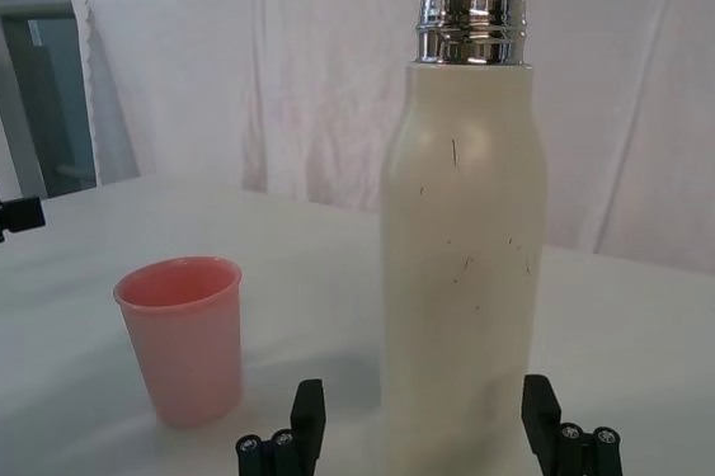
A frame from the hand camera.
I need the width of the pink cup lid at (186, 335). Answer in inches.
around 2.3 in

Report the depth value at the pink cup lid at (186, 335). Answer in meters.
around 0.264 m

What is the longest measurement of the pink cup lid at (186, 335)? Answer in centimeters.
around 10.0 cm

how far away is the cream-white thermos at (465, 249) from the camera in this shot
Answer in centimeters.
around 17.7 cm

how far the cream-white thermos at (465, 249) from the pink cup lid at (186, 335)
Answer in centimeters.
around 17.0 cm

